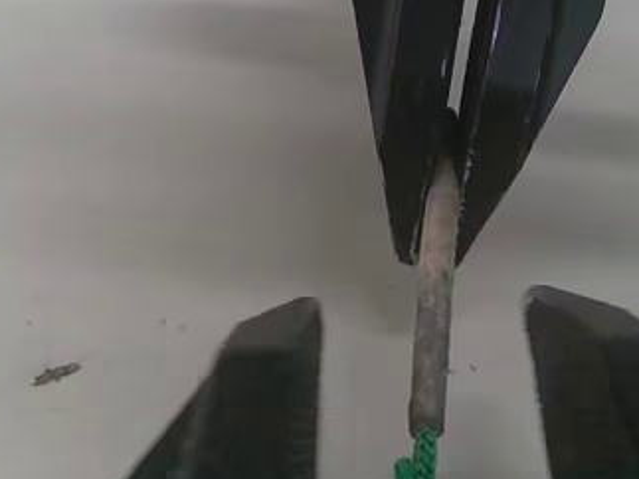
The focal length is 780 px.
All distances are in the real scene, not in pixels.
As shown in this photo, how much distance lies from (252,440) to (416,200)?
4.6 cm

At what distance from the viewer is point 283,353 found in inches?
2.99

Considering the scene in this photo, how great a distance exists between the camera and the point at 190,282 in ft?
0.432

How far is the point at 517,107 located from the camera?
0.330 ft

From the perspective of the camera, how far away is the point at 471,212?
103 mm

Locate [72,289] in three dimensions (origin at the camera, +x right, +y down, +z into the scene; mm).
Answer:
(-42, 9, 134)

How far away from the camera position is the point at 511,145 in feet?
0.333

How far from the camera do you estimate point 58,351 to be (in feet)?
0.419

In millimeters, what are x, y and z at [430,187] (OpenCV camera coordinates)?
(15, -7, 102)

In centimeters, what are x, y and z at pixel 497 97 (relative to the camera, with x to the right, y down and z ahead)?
(2.3, -1.9, 10.1)

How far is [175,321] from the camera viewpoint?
0.128m

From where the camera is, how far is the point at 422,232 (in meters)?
0.103

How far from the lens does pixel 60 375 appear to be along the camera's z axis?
0.125m
